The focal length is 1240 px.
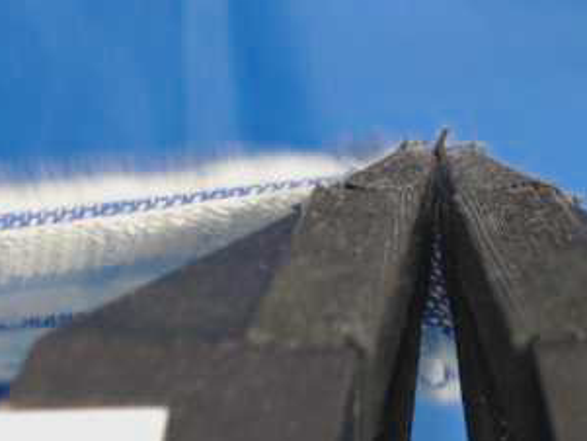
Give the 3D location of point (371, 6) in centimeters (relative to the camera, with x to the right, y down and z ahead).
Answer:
(1.9, -5.1, 29.6)

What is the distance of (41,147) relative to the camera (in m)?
0.280

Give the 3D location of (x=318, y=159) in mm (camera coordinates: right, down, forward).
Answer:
(6, -14, 279)

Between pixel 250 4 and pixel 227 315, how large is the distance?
0.215 meters

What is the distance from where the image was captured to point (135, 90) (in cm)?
28.6

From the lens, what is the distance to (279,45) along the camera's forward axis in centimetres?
29.2

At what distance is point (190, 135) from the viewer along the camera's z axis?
282 millimetres

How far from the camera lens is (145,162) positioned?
0.916 ft

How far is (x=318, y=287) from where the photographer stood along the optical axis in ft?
0.313

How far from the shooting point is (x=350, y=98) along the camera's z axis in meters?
0.286

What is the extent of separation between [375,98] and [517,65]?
0.036 meters

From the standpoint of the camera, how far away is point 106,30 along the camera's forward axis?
293 millimetres

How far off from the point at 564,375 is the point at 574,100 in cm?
21.7

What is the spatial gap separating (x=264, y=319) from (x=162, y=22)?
214 millimetres

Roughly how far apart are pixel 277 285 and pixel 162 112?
0.633 feet

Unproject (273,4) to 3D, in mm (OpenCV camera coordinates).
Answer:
(-5, -52, 296)

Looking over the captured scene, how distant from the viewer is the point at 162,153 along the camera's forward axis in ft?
0.920
